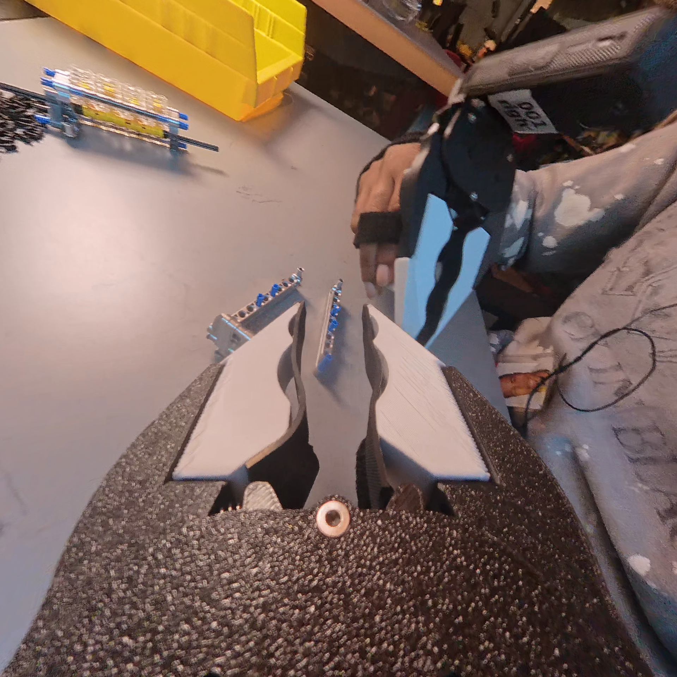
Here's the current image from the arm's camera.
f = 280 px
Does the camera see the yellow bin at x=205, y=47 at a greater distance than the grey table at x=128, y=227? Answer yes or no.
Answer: yes
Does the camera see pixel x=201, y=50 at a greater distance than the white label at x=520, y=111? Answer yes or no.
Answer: yes
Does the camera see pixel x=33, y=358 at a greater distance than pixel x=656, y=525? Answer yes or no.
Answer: no
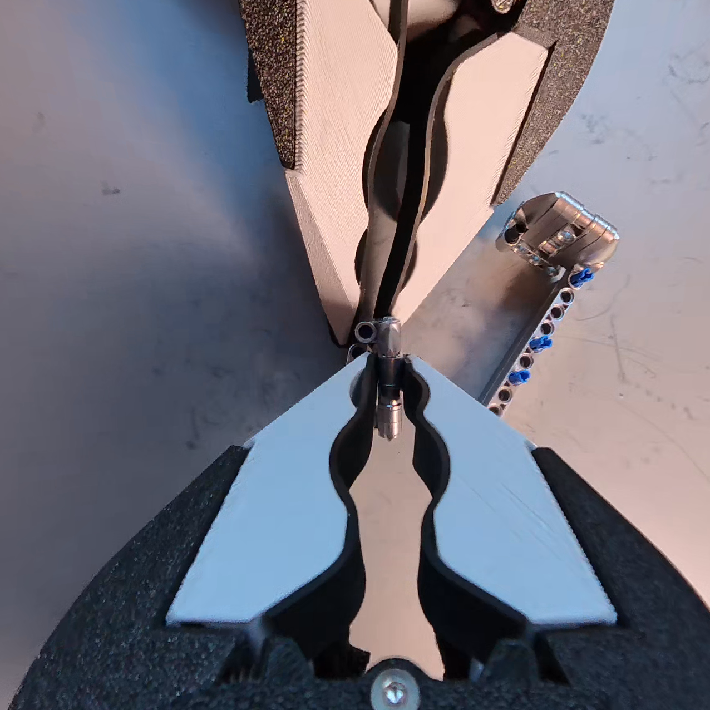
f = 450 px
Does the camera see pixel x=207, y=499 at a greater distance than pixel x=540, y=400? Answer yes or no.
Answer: no
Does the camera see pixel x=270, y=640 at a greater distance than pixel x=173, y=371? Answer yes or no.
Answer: no
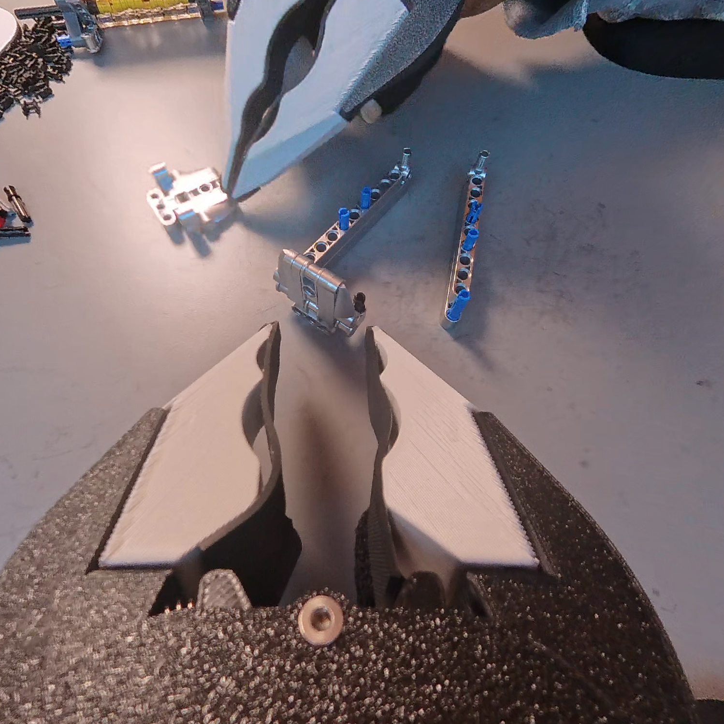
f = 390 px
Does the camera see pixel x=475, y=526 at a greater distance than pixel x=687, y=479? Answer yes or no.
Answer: no
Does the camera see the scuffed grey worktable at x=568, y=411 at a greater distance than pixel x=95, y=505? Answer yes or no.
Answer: yes
